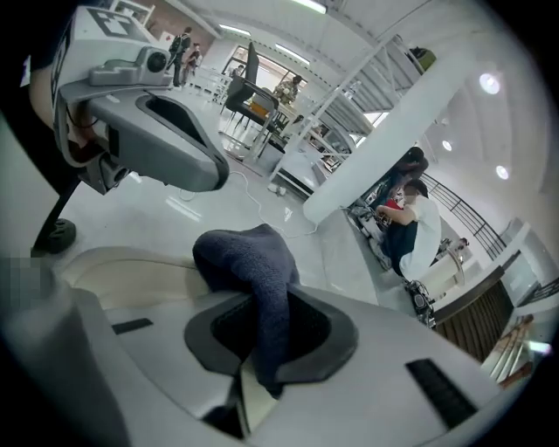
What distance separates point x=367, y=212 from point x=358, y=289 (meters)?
Approximately 0.762 meters.
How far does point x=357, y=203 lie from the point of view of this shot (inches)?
Approximately 52.6 inches.
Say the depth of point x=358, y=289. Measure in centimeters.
Approximately 60.2 centimeters.
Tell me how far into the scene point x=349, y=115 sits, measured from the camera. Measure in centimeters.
Approximately 108.6 centimeters.
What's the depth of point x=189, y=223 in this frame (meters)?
Approximately 0.525 meters.
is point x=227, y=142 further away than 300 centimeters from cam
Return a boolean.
False
